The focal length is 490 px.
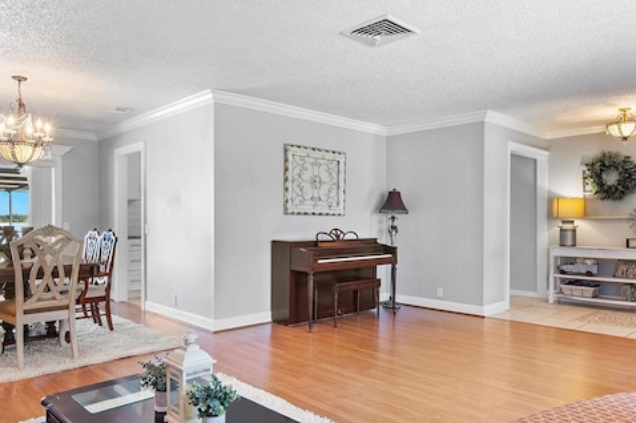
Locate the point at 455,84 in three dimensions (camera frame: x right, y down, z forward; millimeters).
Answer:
(1362, -1260, 4878)

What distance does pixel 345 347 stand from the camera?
4529 millimetres

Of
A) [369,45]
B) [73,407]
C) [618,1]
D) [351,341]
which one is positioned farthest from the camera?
[351,341]

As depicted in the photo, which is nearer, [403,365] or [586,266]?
[403,365]

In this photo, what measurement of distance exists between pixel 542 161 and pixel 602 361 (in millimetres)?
3999

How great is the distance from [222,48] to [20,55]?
5.40 feet

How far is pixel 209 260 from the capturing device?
520 cm

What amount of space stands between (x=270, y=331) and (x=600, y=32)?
12.9ft

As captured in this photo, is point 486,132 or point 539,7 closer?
point 539,7

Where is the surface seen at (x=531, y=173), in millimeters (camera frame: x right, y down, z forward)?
(3353, -598, 7797)

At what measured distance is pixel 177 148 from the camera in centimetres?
573

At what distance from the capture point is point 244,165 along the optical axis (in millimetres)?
5462

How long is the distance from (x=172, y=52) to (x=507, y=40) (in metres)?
2.59

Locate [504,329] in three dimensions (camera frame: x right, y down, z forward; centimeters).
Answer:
(204, 129, 544)

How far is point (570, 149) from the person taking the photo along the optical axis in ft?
24.1

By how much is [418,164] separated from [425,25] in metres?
3.62

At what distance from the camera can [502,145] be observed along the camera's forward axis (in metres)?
6.46

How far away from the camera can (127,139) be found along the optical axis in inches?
265

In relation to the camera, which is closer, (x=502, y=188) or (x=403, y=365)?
(x=403, y=365)

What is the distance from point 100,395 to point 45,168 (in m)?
6.06

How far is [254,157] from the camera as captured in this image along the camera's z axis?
557 centimetres

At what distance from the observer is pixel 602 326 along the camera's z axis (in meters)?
5.64

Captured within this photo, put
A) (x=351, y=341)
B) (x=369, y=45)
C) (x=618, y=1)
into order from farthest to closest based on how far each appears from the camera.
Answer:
(x=351, y=341) → (x=369, y=45) → (x=618, y=1)
